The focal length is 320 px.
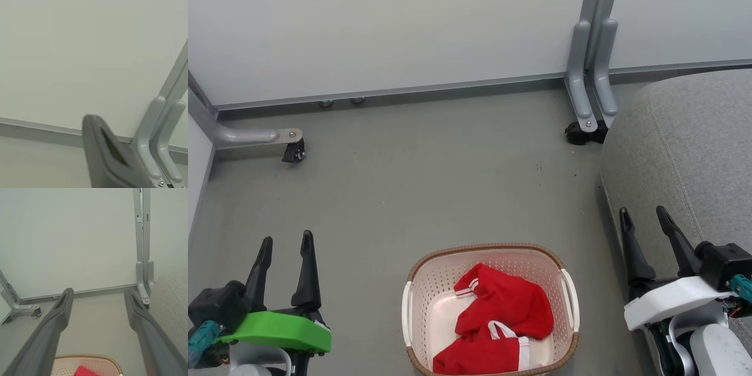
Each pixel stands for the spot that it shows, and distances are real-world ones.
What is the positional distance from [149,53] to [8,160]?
47.1 centimetres

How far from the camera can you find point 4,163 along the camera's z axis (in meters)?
0.820

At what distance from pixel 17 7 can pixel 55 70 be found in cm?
19.5

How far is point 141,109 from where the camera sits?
0.986 meters

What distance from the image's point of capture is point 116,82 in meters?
0.912

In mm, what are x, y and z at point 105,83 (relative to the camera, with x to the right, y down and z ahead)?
(32, -29, 904)

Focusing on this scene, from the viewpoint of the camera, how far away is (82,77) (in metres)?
0.874

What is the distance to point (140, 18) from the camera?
83.6 cm

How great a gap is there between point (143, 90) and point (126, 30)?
0.192 metres

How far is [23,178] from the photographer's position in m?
0.801

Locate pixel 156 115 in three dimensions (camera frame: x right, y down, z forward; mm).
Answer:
(176, 61, 990)

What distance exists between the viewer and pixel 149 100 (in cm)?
97.3

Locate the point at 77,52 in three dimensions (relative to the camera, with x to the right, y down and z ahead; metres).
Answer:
(-0.043, -0.107, 0.832)

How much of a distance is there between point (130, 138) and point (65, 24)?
42.8 centimetres

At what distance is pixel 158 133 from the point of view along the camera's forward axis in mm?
1027

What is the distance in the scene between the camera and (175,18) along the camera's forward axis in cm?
86.5
